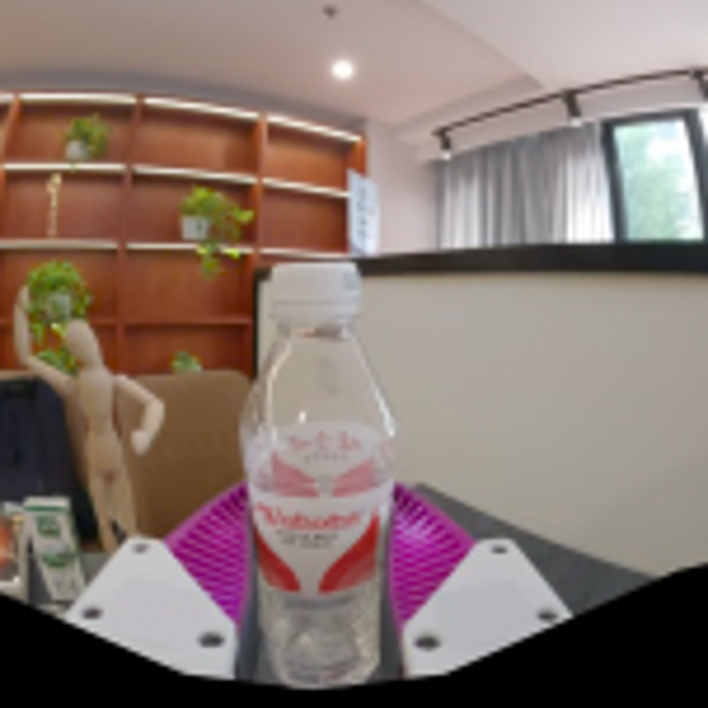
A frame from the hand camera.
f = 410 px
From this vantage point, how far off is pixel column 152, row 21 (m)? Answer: Somewhere near 1.273 m.
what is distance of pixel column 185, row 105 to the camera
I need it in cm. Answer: Roughly 193.1 cm.
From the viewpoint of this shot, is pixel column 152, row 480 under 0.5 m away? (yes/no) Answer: No.
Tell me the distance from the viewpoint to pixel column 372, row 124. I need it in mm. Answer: The depth is 2597 mm.
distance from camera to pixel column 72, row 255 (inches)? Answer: Depth: 72.3 in.
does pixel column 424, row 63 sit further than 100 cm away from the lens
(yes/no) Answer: Yes.
